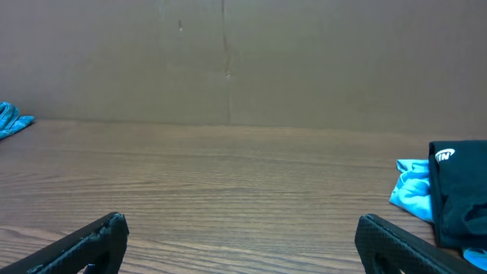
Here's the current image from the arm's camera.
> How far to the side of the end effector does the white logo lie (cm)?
29.0 cm to the right
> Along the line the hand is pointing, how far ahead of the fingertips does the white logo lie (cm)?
Approx. 23.9 cm
